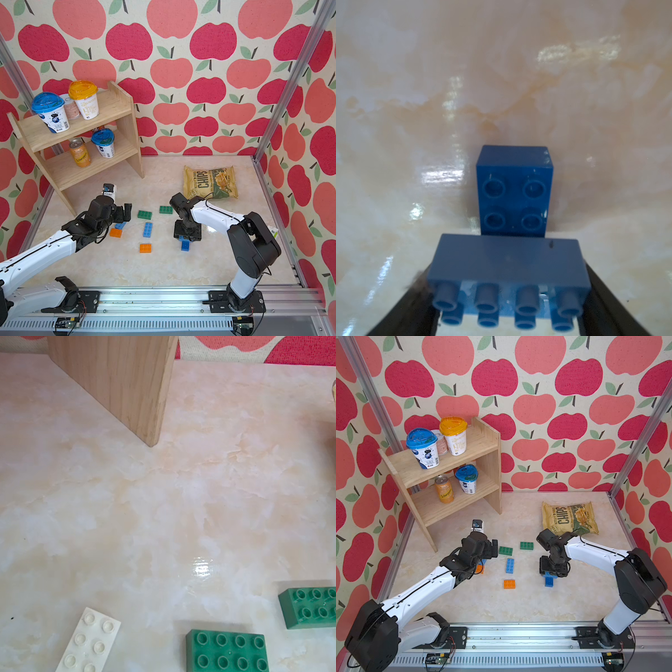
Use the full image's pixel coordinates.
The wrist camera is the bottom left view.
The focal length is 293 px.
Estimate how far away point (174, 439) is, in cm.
37.0
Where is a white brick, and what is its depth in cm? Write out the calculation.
Position in the image: (85, 658)
Opposite edges: (65, 649), (104, 666)
Apparent span = √((104 − 65)² + (666 − 649)²) = 43 px
True span ≈ 3.2 cm
Depth = focal length × true span ÷ apparent span = 293 × 3.2 ÷ 43 = 21.8 cm
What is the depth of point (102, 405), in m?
0.38
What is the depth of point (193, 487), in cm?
33.8
